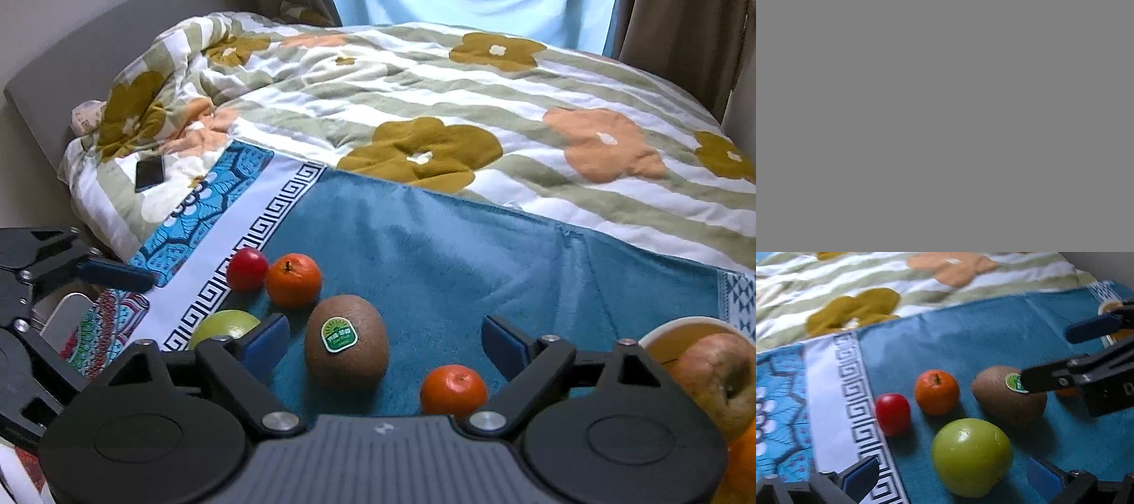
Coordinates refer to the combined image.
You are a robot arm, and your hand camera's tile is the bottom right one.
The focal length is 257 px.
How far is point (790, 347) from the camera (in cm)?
25.2
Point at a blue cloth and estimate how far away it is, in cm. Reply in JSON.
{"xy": [992, 327], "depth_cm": 29.8}
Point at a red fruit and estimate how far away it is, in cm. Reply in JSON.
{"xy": [892, 413], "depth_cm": 19.8}
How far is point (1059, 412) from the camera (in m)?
0.235
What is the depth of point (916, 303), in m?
0.621
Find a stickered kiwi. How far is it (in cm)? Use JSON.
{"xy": [1007, 403], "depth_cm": 20.0}
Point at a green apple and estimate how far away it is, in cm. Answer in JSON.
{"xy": [971, 457], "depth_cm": 15.6}
